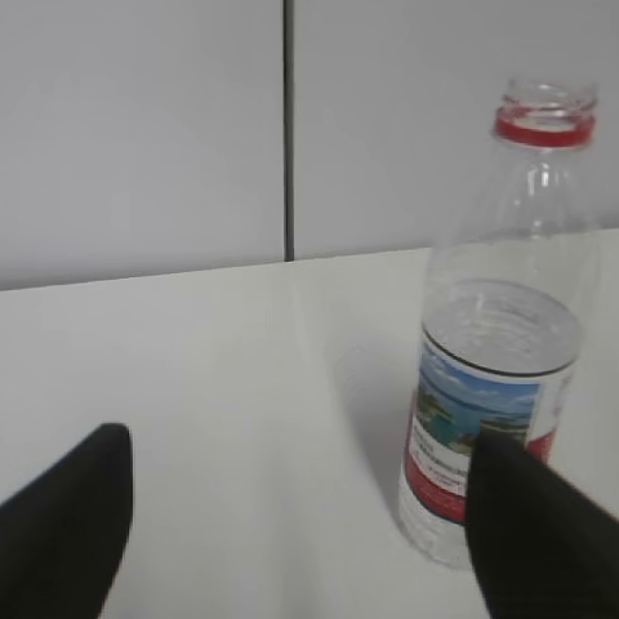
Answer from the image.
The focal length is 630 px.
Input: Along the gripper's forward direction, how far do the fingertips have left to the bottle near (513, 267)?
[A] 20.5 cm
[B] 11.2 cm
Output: [B] 11.2 cm
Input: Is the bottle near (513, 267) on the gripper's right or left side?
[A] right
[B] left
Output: [A] right
